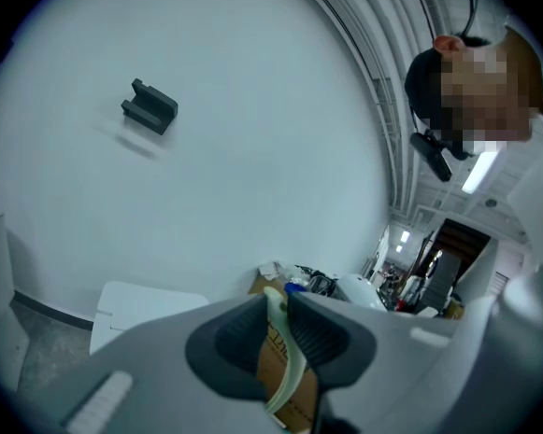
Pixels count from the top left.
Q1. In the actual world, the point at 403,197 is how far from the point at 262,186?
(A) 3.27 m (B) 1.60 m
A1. A

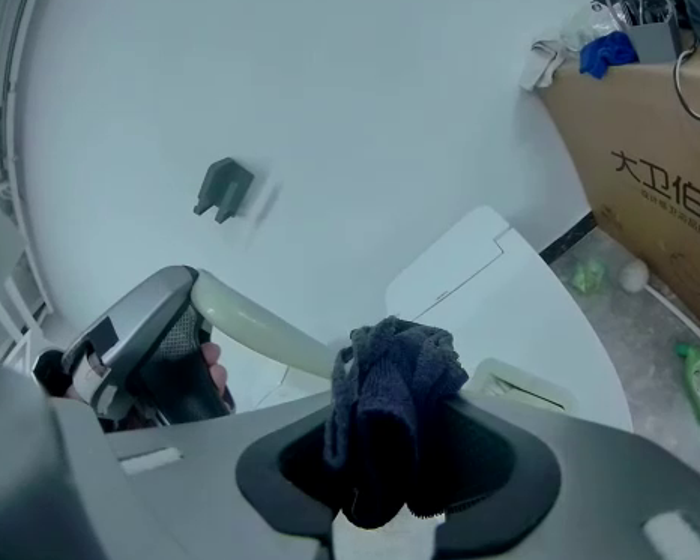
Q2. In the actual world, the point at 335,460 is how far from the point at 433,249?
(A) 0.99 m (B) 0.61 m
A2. B

